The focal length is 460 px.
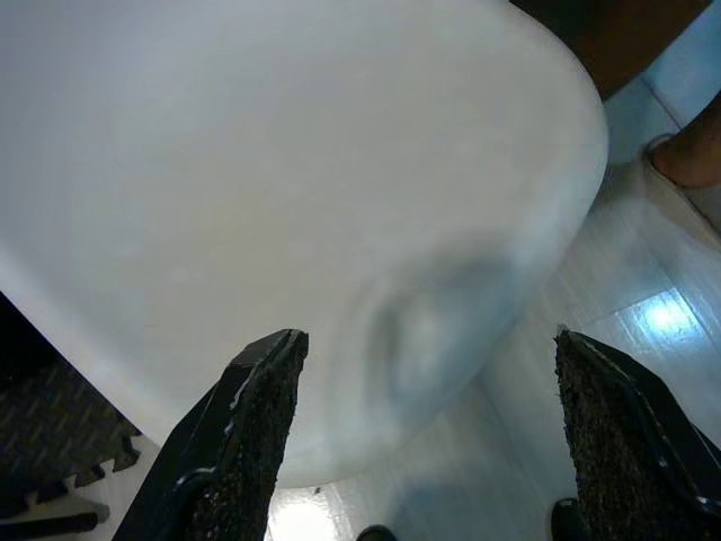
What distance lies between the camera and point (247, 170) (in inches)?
13.75

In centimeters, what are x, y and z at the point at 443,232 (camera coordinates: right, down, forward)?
(6.0, -3.0, 33.9)

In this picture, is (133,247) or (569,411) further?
(133,247)

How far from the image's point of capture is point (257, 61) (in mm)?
386

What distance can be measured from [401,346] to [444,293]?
0.161 ft

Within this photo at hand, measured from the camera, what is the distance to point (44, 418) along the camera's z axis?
2.057ft

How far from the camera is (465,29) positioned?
39.4 cm

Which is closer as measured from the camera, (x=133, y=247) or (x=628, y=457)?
(x=628, y=457)

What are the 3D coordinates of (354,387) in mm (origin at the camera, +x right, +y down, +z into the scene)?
(-4, 72, 290)

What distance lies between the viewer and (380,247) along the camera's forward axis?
1.092ft

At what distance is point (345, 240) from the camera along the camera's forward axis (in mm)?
333

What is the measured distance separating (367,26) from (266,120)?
12.9 cm

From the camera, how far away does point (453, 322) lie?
312 millimetres

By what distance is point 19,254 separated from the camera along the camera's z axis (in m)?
0.280

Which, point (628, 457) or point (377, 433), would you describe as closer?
point (628, 457)

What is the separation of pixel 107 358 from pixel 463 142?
0.294m

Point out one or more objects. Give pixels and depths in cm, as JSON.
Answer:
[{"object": "seat", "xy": [283, 180], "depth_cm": 34.9}]

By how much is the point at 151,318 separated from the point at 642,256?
77.1 centimetres
